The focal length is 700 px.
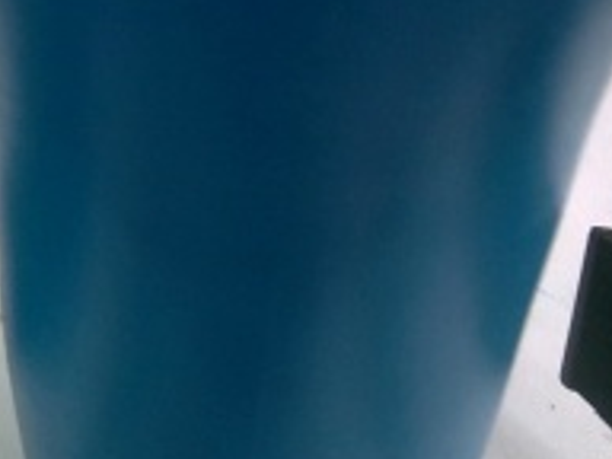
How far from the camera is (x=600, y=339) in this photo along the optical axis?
0.326 feet

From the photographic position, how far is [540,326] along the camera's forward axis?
0.613 feet

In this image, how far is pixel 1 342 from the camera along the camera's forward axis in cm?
16.1

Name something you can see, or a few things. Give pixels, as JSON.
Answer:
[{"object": "bottle", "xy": [253, 196]}]

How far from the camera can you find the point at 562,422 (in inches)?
6.64

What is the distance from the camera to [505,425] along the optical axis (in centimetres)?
16.6

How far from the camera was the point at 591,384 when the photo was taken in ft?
0.335

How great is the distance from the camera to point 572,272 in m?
0.202
